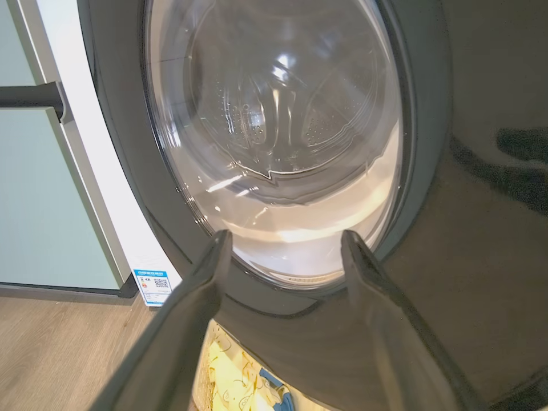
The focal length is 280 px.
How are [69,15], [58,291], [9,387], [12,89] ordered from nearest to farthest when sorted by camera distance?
[69,15]
[12,89]
[9,387]
[58,291]

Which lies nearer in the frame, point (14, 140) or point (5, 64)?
point (5, 64)

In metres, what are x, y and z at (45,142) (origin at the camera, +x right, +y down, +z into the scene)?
(-0.335, -0.092, 0.414)

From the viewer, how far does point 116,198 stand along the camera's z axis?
0.47 m

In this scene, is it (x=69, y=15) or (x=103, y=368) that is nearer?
(x=69, y=15)

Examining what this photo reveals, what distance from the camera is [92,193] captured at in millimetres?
470

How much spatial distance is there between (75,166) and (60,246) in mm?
197

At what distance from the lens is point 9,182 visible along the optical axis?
18.00 inches

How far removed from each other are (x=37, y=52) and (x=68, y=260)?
38.4 cm

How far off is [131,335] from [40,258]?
241mm

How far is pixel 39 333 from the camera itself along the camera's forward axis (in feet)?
2.07

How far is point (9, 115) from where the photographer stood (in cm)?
39.0

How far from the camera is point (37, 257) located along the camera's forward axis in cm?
56.0

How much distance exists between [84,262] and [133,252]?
11.7 cm

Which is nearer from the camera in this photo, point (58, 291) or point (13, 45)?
point (13, 45)

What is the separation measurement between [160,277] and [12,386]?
344 millimetres

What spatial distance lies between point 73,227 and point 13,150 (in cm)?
15.4

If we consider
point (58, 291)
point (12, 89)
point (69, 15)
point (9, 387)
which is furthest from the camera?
point (58, 291)

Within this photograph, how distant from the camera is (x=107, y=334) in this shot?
623 mm

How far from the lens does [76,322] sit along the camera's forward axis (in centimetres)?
65.3

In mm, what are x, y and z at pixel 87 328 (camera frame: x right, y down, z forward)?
(-415, 274, 638)

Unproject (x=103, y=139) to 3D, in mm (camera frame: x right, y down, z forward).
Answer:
(-249, -96, 415)

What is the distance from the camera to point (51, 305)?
69.3 centimetres
